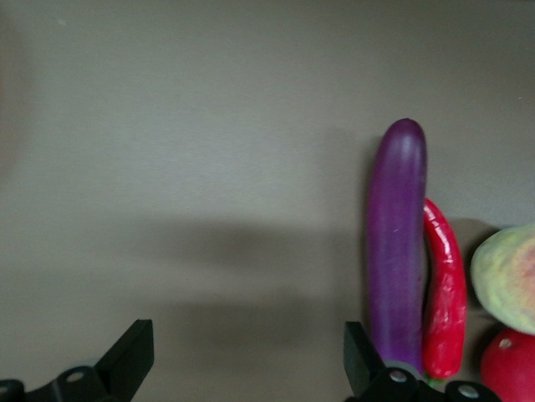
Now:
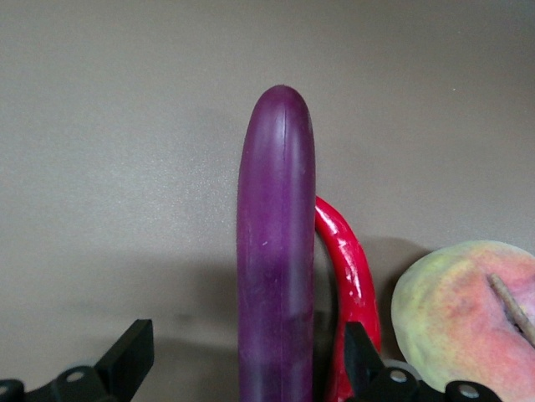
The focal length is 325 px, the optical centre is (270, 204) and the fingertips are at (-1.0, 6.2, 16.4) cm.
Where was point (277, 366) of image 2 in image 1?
[403, 310]
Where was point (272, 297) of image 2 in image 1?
[400, 266]
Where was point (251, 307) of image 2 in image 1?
[385, 272]
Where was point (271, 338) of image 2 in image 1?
[398, 293]
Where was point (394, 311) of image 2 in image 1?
[476, 272]
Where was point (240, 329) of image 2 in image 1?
[373, 286]
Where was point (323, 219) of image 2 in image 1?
[423, 209]
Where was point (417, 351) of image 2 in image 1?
[497, 298]
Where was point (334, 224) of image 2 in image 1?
[432, 212]
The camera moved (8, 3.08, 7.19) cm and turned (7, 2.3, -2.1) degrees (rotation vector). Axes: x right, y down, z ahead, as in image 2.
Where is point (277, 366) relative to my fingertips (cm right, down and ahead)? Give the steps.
In image 1: (403, 310)
Lens distortion: small
With the camera's turn undone = (403, 310) rotated by (-7, -2.3, 2.1) degrees = (389, 359)
Parallax in x = 389 − 277 = 112 px
Pixels from centre = 389 − 270 = 119 px
Depth = (focal length × move right − pixels from centre × move ahead) / parallax = (325 × 8 − 119 × 7.19) / 112 = (2600 − 855.61) / 112 = 1744.39 / 112 = 15.6 cm
Right of the camera = (x − centre x) × depth / focal length = (277 − 270) × 15.6 / 325 = 0.3 cm
Down from the camera = (y − centre y) × depth / focal length = (366 − 204) × 15.6 / 325 = 7.8 cm
From the fingertips = (right, down, depth) − fingertips = (0.3, 7.8, 15.6) − (-1.0, 6.2, 16.4) = (1.3, 1.6, -0.8) cm
Between the fingers? maybe
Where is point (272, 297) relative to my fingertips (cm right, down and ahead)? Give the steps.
In image 1: (400, 266)
Lens distortion: small
With the camera's turn undone = (400, 266) rotated by (-7, -2.3, 2.1) degrees = (386, 312)
Parallax in x = 386 − 272 = 114 px
Pixels from centre = 386 − 270 = 116 px
Depth = (focal length × move right − pixels from centre × move ahead) / parallax = (325 × 8 − 116 × 7.19) / 114 = (2600 − 834.04) / 114 = 1765.96 / 114 = 15.5 cm
Right of the camera = (x − centre x) × depth / focal length = (272 − 270) × 15.5 / 325 = 0.1 cm
Down from the camera = (y − centre y) × depth / focal length = (297 − 204) × 15.5 / 325 = 4.4 cm
From the fingertips = (right, down, depth) − fingertips = (0.1, 4.4, 15.5) − (-1.0, 6.2, 16.4) = (1.1, -1.8, -0.9) cm
Between the fingers? no
